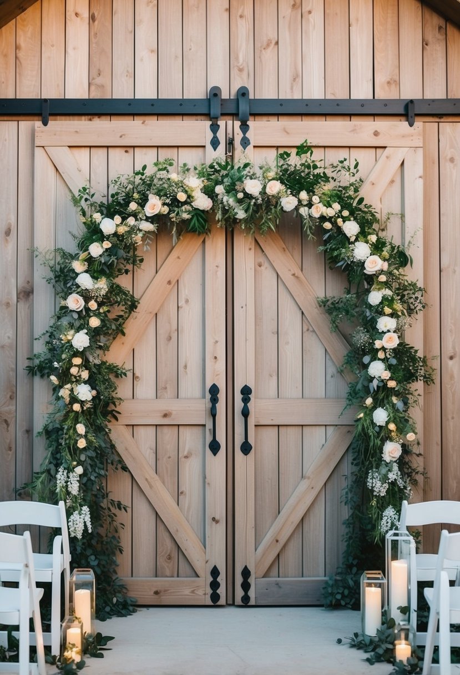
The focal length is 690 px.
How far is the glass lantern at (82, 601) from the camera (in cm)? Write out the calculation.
Endpoints: (85, 568), (84, 634)
Physical size ≈ 30.7 cm
Size in the image = sqrt((85 - 84)^2 + (634 - 568)^2) = 66 px
Distance from the camera = focal length * physical size / size in the image = 690 * 30.7 / 66 = 321.0 cm
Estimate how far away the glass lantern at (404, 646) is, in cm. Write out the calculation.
Endpoints: (403, 622), (403, 664)
Physical size ≈ 19.0 cm
Size in the image = 664 - 622 = 42 px
Distance from the camera = focal length * physical size / size in the image = 690 * 19.0 / 42 = 312.1 cm
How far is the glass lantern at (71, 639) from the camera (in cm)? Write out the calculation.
Endpoints: (72, 616), (72, 660)
Physical size ≈ 20.0 cm
Size in the image = 660 - 616 = 44 px
Distance from the camera = focal length * physical size / size in the image = 690 * 20.0 / 44 = 313.6 cm
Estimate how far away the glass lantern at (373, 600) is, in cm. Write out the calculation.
Endpoints: (373, 570), (373, 637)
Physical size ≈ 31.9 cm
Size in the image = 637 - 570 = 67 px
Distance from the camera = focal length * physical size / size in the image = 690 * 31.9 / 67 = 328.5 cm
